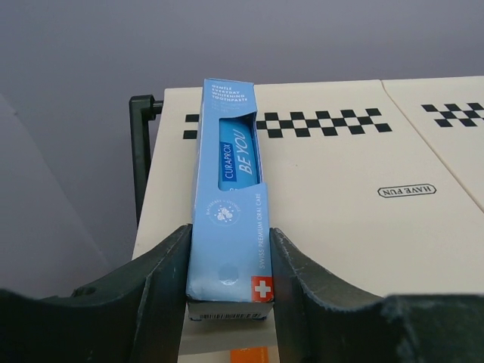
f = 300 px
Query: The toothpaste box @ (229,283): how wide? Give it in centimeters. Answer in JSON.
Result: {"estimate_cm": 3.8}
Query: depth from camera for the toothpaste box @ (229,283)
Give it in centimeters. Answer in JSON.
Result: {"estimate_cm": 12.5}
